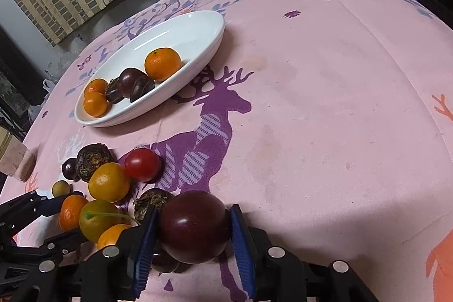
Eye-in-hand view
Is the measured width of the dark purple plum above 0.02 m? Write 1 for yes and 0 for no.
1

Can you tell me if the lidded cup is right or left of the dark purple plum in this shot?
left

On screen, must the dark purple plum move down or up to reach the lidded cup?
up

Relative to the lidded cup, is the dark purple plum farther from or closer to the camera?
closer

